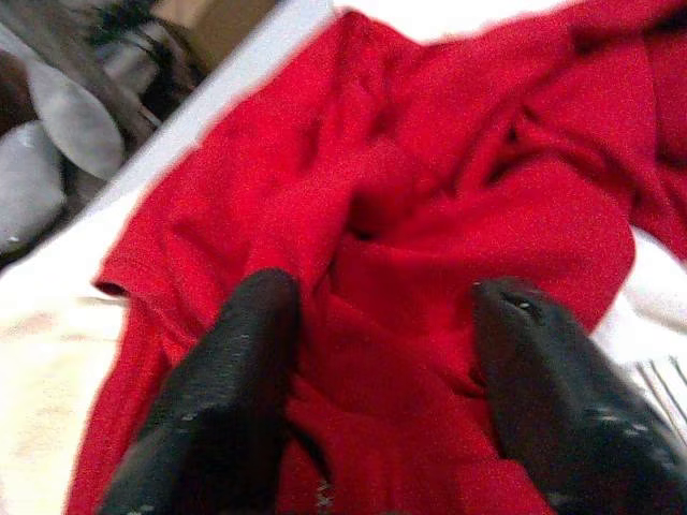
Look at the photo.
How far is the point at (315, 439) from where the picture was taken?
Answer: 8.2 centimetres
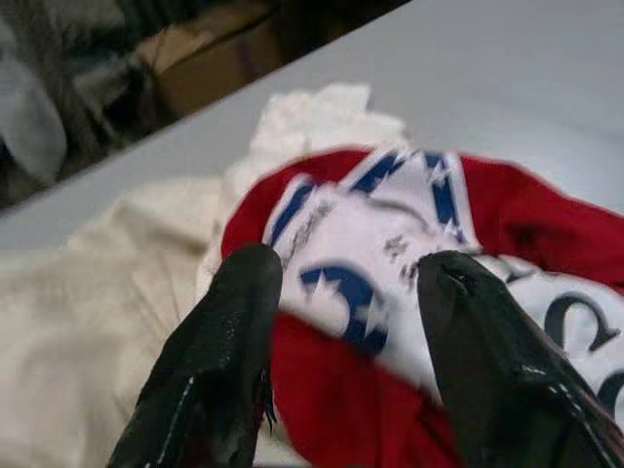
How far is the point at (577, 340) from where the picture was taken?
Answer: 13.0 centimetres
